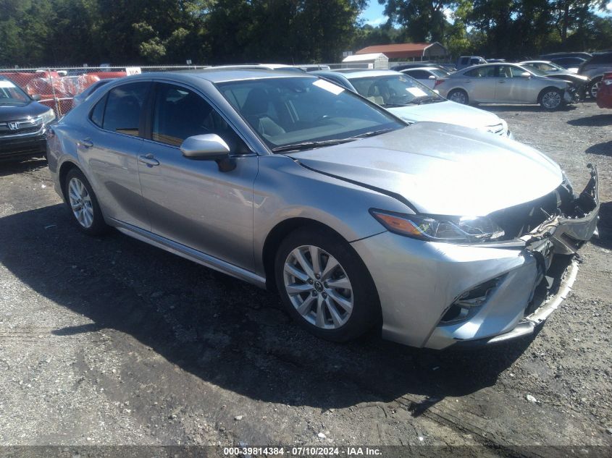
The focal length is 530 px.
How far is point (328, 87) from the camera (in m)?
4.818
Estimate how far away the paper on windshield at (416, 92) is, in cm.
926.6
